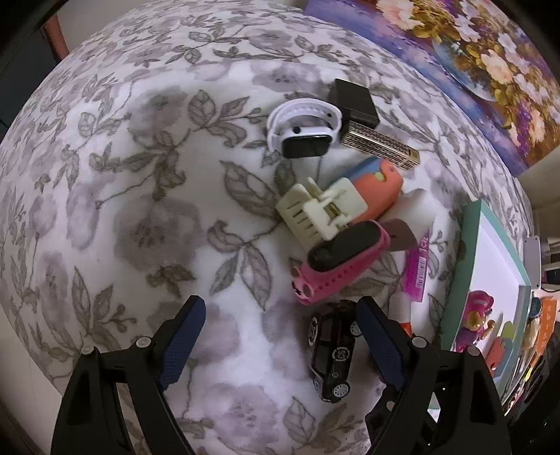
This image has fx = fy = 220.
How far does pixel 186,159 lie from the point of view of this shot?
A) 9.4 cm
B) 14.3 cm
B)

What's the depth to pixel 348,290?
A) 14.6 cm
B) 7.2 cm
A)

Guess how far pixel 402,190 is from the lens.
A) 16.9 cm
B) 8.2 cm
A)

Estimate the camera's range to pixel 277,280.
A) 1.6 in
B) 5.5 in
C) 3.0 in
B)

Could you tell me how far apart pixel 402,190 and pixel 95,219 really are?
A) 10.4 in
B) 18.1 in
A)

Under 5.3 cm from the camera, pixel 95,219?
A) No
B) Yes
A)

